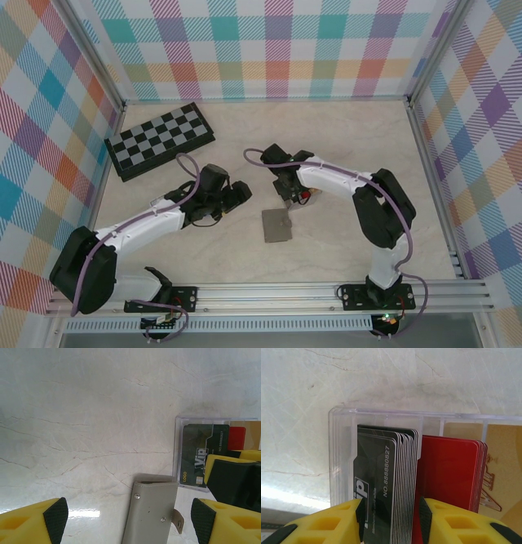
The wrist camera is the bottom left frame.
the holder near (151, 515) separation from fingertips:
5 inches
